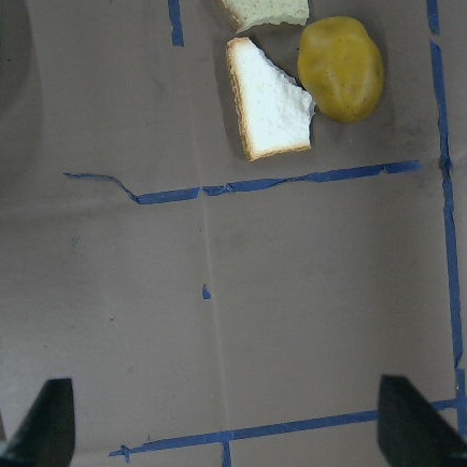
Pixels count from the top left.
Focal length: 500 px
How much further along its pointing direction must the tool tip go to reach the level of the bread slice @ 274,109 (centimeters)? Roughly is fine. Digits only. 30
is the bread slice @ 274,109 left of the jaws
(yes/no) No.
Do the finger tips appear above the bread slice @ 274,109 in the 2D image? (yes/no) No.
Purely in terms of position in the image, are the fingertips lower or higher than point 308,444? Higher.
